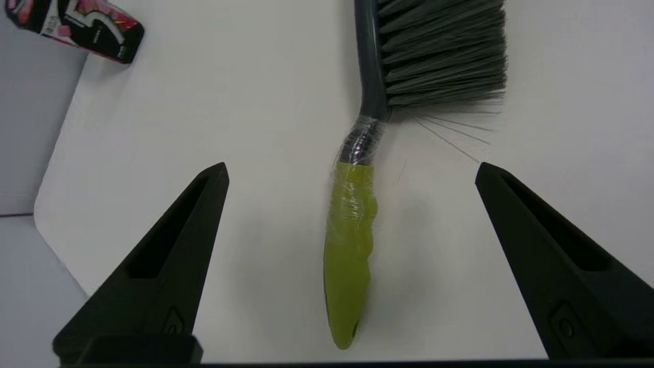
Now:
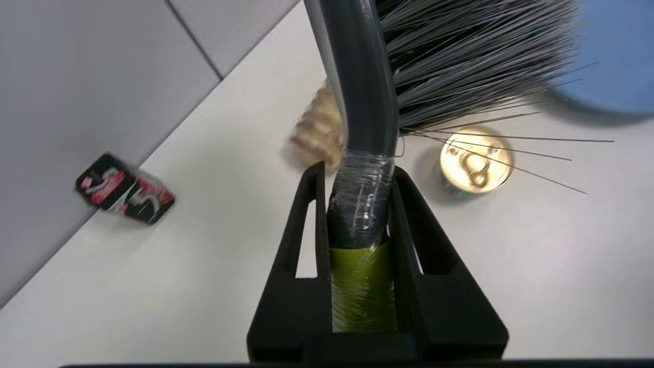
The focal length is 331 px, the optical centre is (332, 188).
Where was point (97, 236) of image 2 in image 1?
[90, 91]
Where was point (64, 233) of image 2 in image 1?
[66, 97]
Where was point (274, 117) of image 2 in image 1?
out of view
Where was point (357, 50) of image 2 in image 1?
moved
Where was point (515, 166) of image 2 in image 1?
out of view
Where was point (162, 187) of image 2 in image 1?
[116, 8]
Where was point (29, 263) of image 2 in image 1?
[48, 131]
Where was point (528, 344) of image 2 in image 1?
out of view
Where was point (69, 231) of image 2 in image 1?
[70, 94]
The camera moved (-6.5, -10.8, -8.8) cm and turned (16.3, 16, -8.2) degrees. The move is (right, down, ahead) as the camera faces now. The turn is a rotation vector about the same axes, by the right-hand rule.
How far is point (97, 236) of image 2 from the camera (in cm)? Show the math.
In image 1: (90, 91)
Lens distortion: small
Corrected for the turn = (90, 91) rotated by (-16.3, -16, 8.2) degrees = (-52, 127)
Disparity in x = -52 - 97 = -149 px
Pixels from centre = -52 - 332 = -384 px
Depth = (focal length * move right - pixels from centre * move ahead) / disparity = (331 * (-6.5) - (-384) * (-8.8)) / (-149) = (-2151.5 - 3379.2) / (-149) = -5530.7 / (-149) = 37.1 cm
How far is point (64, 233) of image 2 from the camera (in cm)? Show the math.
In image 1: (66, 97)
Lens distortion: small
Corrected for the turn = (66, 97) rotated by (-16.3, -16, 8.2) degrees = (-93, 127)
Disparity in x = -93 - 64 = -157 px
Pixels from centre = -93 - 332 = -425 px
Depth = (focal length * move right - pixels from centre * move ahead) / disparity = (331 * (-6.5) - (-425) * (-8.8)) / (-157) = (-2151.5 - 3740) / (-157) = -5891.5 / (-157) = 37.5 cm
